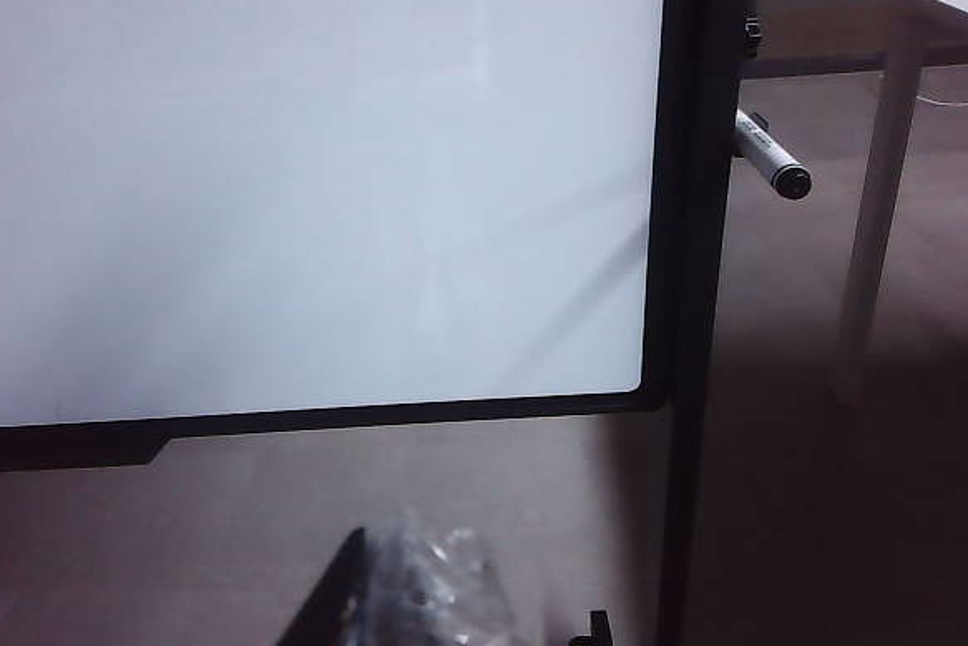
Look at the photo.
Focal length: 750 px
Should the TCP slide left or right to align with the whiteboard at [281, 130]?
Left
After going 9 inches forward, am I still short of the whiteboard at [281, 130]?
Yes
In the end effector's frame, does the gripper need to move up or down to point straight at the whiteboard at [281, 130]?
Down
